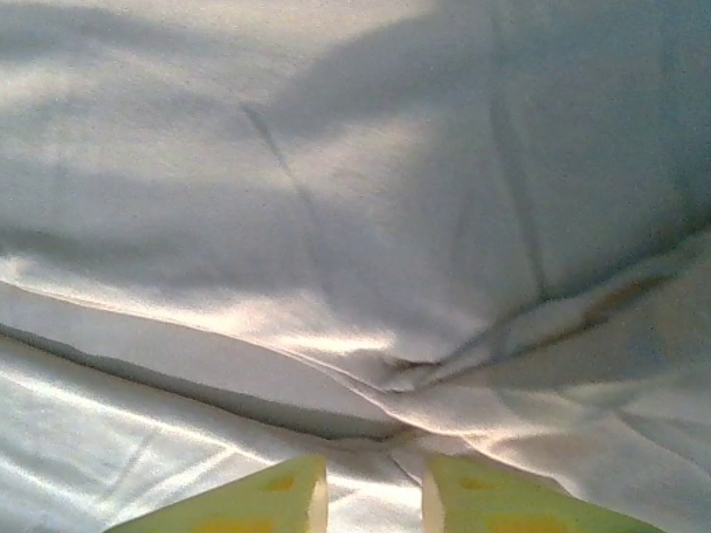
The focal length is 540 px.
Point (700,106) has a depth from the camera of 11.0 cm.
The Euclidean distance from point (415,504) to point (55,308) measures 12.7 cm.
distance from point (408,247) to point (700,106) is roughly 6.9 cm
The z-distance from the camera to point (182,396) is 16.7 cm.
Point (408,247) has a depth from the camera of 13.5 cm.
Of point (59,55) and point (55,308), the camera is farther from point (55,308).
Relative to the camera, point (100,150) sits at a depth of 15.2 cm.
